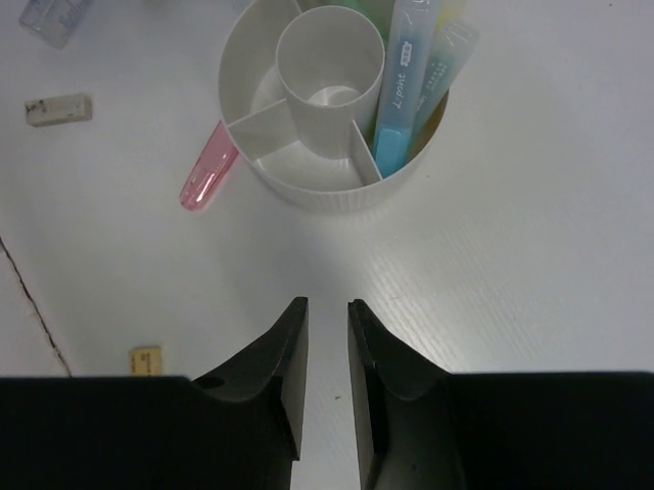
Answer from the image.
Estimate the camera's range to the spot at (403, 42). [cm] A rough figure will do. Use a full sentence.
The camera sees the spot at (403, 42) at a depth of 21 cm.
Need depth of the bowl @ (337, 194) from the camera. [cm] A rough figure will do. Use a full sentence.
The distance from the camera to the bowl @ (337, 194) is 24 cm.
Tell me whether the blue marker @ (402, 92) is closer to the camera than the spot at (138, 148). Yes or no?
Yes
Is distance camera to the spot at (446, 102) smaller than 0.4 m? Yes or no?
Yes
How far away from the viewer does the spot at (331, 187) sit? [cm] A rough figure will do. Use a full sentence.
Measured from the camera, the spot at (331, 187) is 32 cm away.
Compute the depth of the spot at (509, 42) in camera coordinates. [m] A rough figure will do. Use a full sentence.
The z-distance from the camera to the spot at (509, 42) is 0.34 m.
